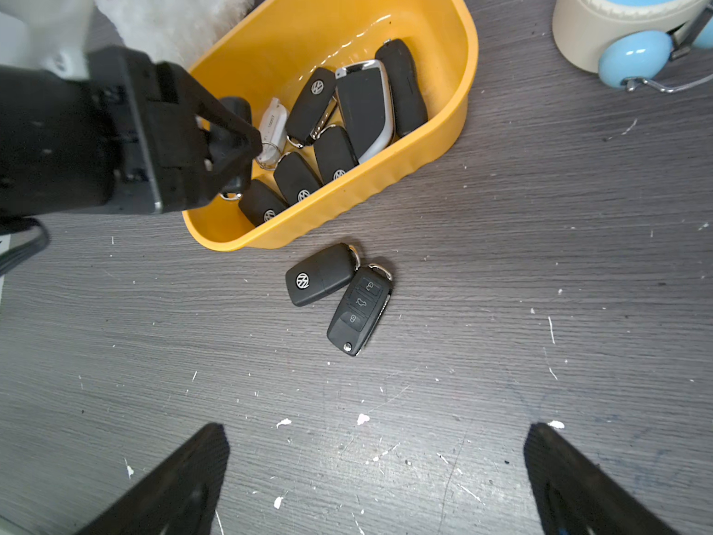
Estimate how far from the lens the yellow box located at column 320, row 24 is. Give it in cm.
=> about 25.6 centimeters
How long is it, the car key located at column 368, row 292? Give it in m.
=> about 0.070 meters
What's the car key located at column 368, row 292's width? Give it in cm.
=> about 3.4 centimeters
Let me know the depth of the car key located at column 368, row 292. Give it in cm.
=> about 24.1 centimeters
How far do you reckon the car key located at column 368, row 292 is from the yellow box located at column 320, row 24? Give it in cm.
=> about 21.0 centimeters
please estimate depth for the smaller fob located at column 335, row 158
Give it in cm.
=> about 25.9 centimeters
